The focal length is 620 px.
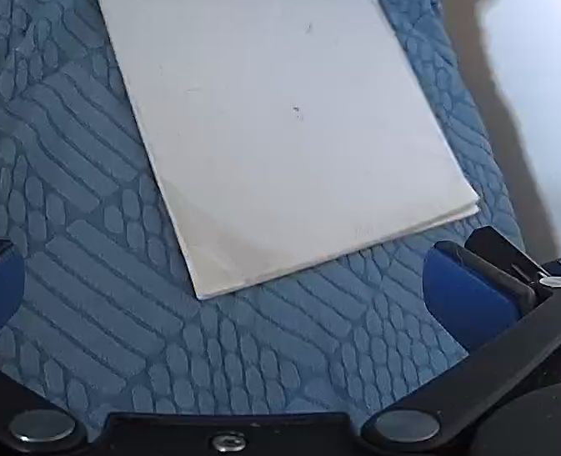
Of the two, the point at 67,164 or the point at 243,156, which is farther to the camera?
the point at 243,156

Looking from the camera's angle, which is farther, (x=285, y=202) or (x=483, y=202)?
(x=483, y=202)

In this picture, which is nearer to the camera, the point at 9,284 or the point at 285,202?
the point at 9,284

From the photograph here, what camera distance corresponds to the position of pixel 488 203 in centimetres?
39.2

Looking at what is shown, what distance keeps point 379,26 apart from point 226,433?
371 mm

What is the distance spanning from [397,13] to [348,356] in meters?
0.24

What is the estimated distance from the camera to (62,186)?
254mm

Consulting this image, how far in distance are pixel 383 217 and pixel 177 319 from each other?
0.436 ft

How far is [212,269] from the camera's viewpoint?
276 mm

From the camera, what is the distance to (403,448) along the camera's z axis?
63 mm

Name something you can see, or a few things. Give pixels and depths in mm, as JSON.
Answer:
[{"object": "plain white booklet", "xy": [287, 128], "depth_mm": 326}]

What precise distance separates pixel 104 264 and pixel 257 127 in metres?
0.11

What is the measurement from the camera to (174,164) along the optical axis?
28.5 centimetres

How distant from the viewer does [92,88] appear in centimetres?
27.6

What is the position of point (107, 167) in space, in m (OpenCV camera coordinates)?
(-0.077, -0.026, 0.268)

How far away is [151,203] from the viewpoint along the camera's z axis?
27.3cm

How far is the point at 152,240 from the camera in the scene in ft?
0.88

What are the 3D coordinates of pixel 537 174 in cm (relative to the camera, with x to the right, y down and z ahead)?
(21.6, -3.7, 49.2)
